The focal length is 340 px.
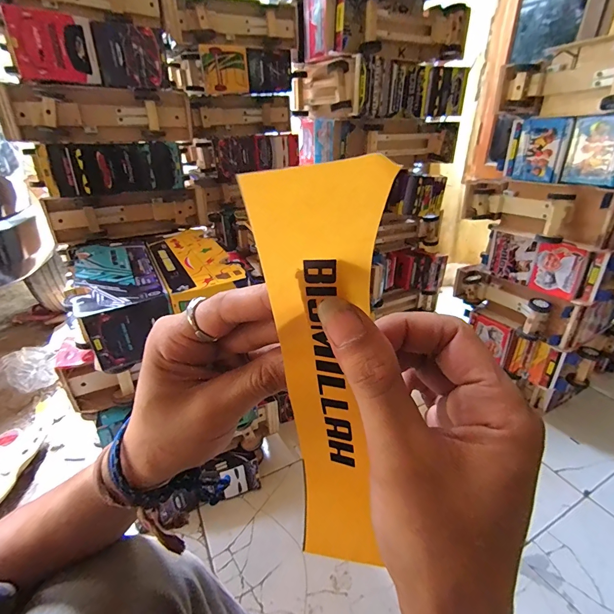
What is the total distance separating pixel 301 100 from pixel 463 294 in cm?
84.8

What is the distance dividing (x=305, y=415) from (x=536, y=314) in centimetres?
89.9

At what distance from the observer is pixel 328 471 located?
0.17 meters

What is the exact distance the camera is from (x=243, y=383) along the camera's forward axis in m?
0.17

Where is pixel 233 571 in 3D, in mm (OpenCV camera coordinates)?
(-142, 511, 667)

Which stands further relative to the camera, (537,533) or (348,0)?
(348,0)

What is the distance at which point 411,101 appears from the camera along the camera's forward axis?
1085 millimetres

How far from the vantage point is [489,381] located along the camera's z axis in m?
0.14

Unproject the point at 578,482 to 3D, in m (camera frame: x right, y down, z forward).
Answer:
(0.639, 0.414, 0.812)

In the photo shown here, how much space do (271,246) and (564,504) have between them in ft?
3.26

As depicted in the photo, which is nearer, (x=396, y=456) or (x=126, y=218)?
(x=396, y=456)

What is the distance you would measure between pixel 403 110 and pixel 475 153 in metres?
0.70

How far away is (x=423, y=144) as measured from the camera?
1174mm

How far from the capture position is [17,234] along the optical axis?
44.26 inches

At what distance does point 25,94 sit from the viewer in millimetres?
652

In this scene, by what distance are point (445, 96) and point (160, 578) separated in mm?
1284

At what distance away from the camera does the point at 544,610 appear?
1.981 ft

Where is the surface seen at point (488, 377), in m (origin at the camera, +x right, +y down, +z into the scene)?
(0.072, 0.028, 0.137)

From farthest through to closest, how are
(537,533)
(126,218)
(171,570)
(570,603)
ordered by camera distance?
(126,218)
(537,533)
(570,603)
(171,570)

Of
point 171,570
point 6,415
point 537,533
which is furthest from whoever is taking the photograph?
point 6,415

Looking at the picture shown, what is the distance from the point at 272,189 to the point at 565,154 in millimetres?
888

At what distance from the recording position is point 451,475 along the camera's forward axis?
125mm

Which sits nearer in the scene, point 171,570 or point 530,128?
point 171,570
